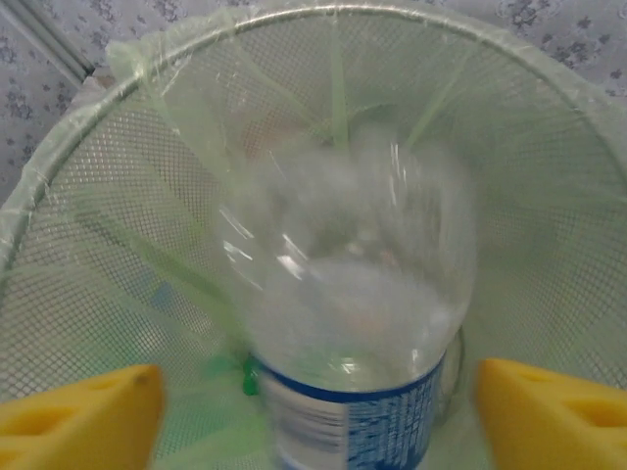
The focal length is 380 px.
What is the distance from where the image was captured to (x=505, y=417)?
3.16 inches

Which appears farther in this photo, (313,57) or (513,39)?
(313,57)

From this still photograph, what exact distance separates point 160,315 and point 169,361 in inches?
1.26

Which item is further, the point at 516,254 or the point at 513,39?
the point at 516,254

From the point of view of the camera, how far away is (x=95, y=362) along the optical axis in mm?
194

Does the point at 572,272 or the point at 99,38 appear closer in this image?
the point at 572,272

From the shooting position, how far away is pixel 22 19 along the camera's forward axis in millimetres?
600

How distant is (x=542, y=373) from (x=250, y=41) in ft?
0.652

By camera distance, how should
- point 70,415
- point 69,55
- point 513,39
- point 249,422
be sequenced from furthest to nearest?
point 69,55 > point 249,422 > point 513,39 > point 70,415

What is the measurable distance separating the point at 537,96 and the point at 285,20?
0.414 ft

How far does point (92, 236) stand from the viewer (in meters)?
0.208

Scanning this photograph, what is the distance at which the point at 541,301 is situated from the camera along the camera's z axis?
0.189m

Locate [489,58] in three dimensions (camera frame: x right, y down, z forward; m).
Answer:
(0.077, -0.078, 0.167)

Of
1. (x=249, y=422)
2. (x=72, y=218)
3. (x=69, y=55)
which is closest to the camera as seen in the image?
(x=72, y=218)

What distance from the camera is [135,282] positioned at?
0.238 metres

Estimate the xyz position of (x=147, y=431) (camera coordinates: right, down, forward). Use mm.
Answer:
(-38, 45, 87)

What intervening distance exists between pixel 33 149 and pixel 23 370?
663 mm

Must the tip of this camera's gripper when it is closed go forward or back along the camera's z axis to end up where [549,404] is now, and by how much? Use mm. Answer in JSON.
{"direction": "back", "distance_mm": 27}

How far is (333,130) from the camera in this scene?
10.41 inches

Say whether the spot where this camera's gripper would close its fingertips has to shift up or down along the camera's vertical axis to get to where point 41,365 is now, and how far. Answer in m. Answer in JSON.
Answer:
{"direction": "down", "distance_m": 0.022}

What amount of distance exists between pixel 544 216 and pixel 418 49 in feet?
0.331

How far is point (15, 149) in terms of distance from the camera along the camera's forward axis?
2.082ft

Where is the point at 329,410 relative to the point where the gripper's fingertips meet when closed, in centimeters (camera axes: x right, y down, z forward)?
(0.3, 1.0, 0.6)

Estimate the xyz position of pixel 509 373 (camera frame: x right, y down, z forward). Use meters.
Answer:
(0.041, 0.029, 0.080)

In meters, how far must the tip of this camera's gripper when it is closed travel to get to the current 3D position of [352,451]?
0.027

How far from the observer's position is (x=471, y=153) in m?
0.213

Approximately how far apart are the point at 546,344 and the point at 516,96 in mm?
117
